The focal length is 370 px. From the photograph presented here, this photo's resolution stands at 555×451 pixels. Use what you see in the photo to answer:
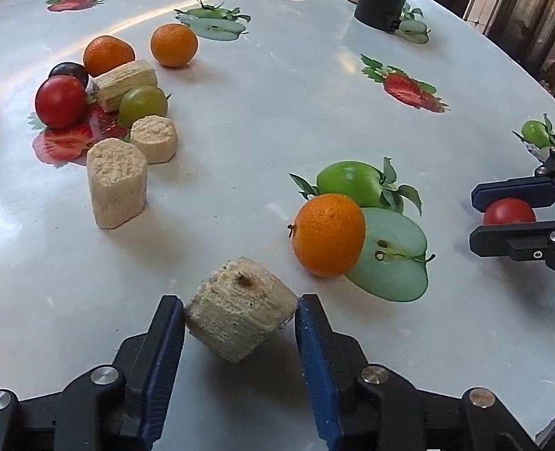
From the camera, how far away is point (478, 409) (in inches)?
2.66

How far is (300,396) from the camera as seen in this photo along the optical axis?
0.13m

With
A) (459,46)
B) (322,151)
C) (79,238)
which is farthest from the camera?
(459,46)

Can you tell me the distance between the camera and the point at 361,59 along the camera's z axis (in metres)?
0.32

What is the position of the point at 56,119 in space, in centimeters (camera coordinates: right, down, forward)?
(-12.5, -6.1, 17.6)

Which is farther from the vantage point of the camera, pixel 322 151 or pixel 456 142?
pixel 456 142

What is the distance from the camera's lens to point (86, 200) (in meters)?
0.16

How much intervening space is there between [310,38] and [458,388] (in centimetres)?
32.1

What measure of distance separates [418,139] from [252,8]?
0.24 meters

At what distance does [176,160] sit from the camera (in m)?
0.19

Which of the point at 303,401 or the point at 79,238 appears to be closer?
the point at 303,401

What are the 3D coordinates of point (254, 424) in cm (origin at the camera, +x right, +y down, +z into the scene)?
(-0.7, 7.2, 11.9)

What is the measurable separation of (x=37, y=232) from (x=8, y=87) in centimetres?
14.9

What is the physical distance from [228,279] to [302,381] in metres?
0.05

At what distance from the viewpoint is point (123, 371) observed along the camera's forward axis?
0.08m

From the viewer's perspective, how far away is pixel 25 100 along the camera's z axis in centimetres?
19.7

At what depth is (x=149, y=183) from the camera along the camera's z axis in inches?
6.93

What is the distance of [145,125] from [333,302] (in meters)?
0.13

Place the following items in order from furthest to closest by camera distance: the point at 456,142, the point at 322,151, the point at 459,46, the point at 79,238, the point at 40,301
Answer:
the point at 459,46
the point at 456,142
the point at 322,151
the point at 79,238
the point at 40,301

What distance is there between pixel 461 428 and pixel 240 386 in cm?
8.2

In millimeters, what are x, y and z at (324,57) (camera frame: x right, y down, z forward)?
(45, -151, 307)

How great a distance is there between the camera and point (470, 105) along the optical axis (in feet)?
1.05
